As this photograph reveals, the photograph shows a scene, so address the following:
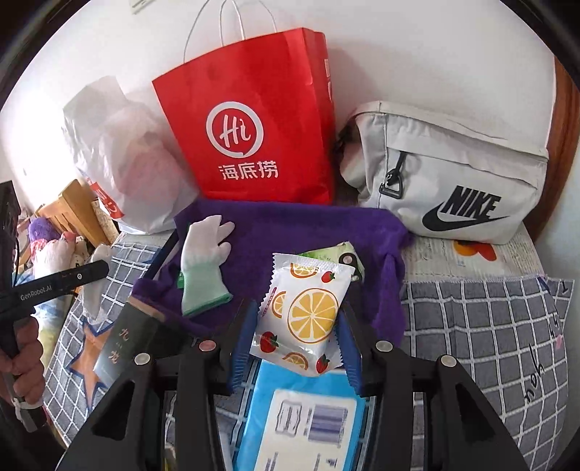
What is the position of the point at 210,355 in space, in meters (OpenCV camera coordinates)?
(-0.030, 0.038, 0.068)

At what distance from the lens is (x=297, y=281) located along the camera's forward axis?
0.404 feet

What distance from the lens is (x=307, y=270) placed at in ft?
0.411

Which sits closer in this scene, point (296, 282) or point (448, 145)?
point (296, 282)

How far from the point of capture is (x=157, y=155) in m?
0.316

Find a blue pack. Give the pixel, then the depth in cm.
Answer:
(304, 416), 12.9 cm

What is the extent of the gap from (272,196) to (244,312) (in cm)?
25.6

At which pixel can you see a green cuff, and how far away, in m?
(204, 290), 0.264 m

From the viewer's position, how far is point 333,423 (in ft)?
0.401

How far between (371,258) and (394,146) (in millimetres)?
143

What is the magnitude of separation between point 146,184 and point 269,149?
22.0 cm

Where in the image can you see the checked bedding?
(489, 326)

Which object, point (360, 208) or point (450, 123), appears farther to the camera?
point (360, 208)

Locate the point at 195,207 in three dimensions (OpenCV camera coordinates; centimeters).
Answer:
(-17.7, -7.0, 36.8)

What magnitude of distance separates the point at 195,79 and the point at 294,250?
270 mm

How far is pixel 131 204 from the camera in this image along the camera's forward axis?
302mm

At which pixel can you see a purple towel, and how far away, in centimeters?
(290, 229), 32.7 centimeters

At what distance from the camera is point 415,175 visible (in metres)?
0.238

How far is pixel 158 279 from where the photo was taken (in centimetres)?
29.6

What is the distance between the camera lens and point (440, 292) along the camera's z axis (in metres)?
0.228

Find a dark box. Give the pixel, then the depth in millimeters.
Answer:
(122, 344), 179 millimeters

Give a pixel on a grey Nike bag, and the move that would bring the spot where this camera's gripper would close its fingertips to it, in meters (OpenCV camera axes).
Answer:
(445, 173), offset (0.183, -0.126, 0.087)

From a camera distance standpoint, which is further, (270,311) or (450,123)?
(450,123)
